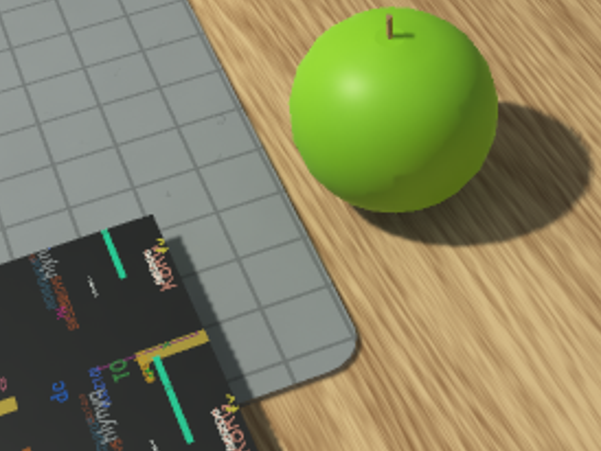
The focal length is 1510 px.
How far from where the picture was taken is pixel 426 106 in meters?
0.553

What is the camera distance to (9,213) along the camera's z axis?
619 millimetres

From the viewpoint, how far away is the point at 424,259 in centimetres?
58.9

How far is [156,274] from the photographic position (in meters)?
0.572

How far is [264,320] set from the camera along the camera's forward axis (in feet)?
1.873

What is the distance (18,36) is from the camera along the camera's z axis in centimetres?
69.5

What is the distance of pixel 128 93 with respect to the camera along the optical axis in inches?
26.11
